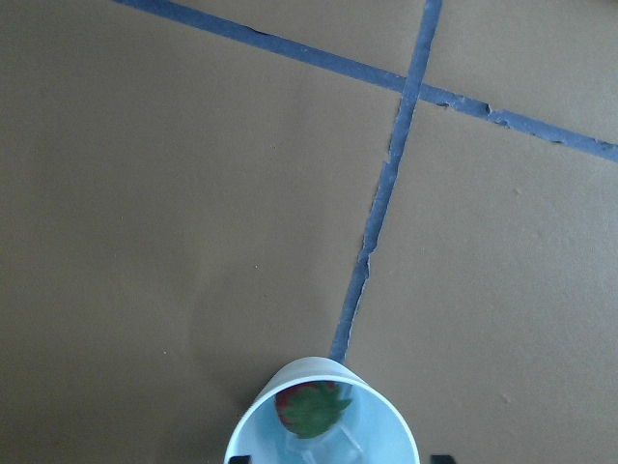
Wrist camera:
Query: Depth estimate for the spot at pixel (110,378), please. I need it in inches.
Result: 9.9 in
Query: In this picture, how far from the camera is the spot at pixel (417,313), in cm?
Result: 26.8 cm
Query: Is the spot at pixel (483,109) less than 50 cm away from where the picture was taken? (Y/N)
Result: Y
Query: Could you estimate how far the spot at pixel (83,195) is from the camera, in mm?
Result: 250 mm
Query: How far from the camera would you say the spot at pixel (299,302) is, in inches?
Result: 10.3 in
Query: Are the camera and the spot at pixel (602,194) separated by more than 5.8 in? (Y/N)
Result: Y
